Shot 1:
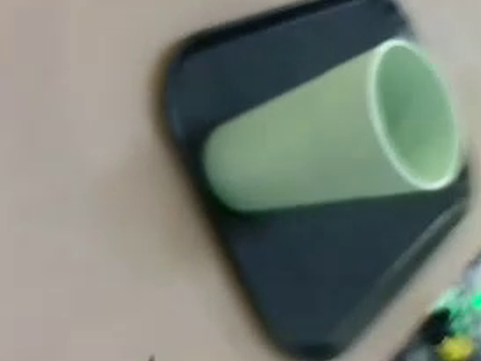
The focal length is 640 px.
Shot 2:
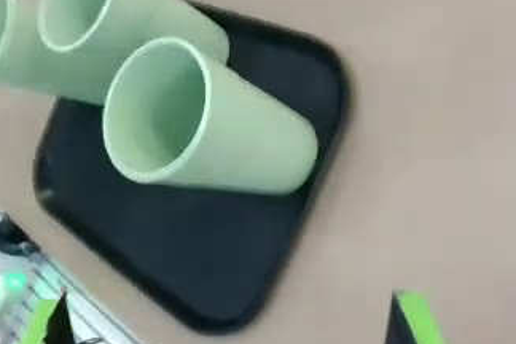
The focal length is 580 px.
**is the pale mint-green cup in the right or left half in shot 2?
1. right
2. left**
2

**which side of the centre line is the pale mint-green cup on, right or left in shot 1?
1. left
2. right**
2

